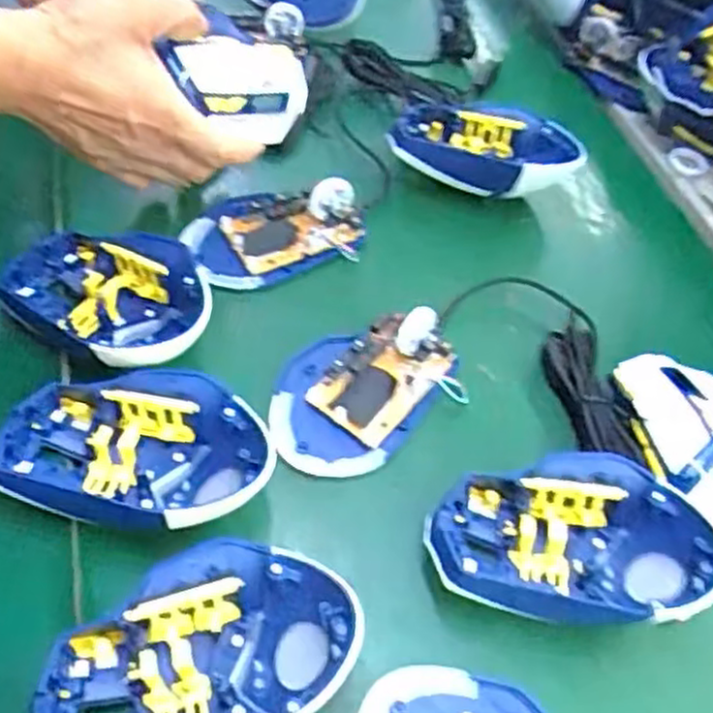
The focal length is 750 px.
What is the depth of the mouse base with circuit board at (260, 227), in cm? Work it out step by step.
Edge pixels: (191, 252), (362, 218)
Physical span ≈ 10.4 cm
Apparent span = √((362 − 191)² + (252 − 218)²) = 174 px
Distance from the camera = focal length × physical span ÷ apparent span = 750 × 10.4 ÷ 174 = 44.8 cm
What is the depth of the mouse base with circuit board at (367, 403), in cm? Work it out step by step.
Edge pixels: (273, 445), (457, 354)
Physical span ≈ 10.4 cm
Apparent span = √((457 − 273)² + (445 − 354)²) = 205 px
Distance from the camera = focal length × physical span ÷ apparent span = 750 × 10.4 ÷ 205 = 38.0 cm
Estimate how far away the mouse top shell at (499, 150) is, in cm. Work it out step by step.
Edge pixels: (390, 126), (575, 172)
Physical span ≈ 12.5 cm
Apparent span = √((575 − 390)² + (172 − 126)²) = 191 px
Distance from the camera = focal length × physical span ÷ apparent span = 750 × 12.5 ÷ 191 = 49.1 cm
